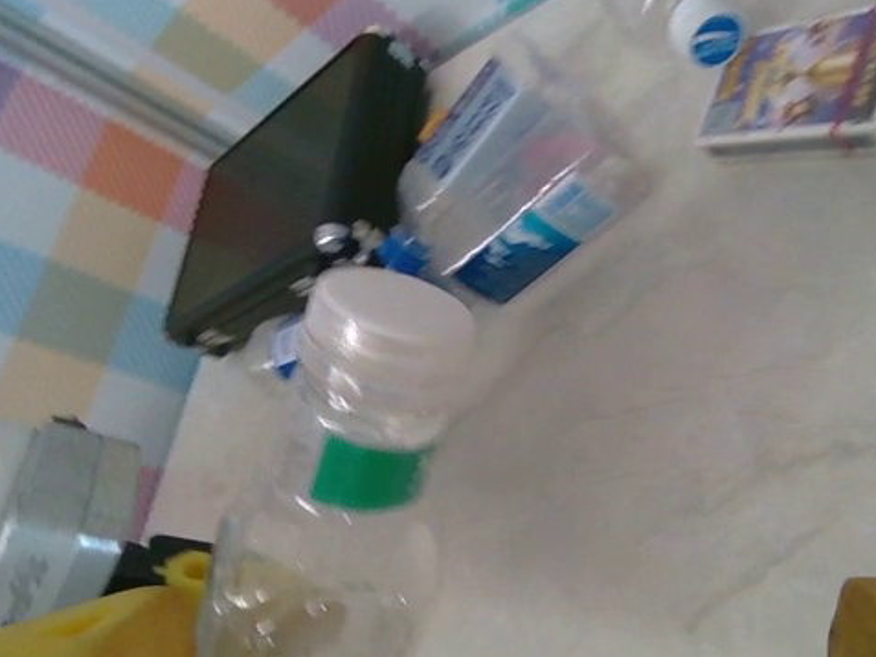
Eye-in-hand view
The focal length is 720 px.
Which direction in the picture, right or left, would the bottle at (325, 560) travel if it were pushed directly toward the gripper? Right
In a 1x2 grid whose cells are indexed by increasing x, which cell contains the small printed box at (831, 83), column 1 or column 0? Column 1
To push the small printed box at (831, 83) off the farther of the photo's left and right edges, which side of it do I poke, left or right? Right
